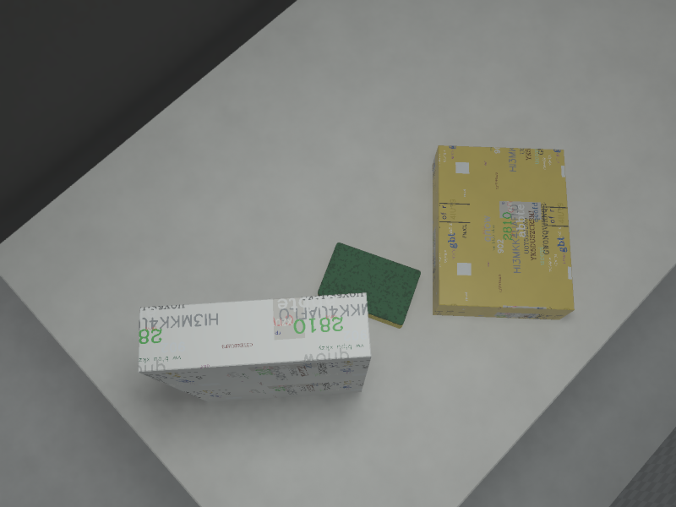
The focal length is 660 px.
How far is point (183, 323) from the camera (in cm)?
54.8
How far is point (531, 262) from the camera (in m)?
0.809
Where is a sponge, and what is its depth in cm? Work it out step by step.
Position in the image: (372, 278)
Edge pixels: (326, 269), (410, 300)
Size in the image = √((410 − 326)² + (300 − 269)²) = 90 px
Physical size ≈ 11.3 cm
Distance from the camera = focal length × physical size ÷ size in the image = 660 × 11.3 ÷ 90 = 82.9 cm
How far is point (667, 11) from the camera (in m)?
0.986
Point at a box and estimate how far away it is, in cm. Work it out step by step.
Position in the image: (258, 346)
Edge pixels: (138, 357), (369, 342)
Size in the image = √((369 − 138)² + (357 − 342)²) = 231 px
Physical size ≈ 18.9 cm
Distance from the camera = focal length × physical size ÷ size in the image = 660 × 18.9 ÷ 231 = 54.0 cm
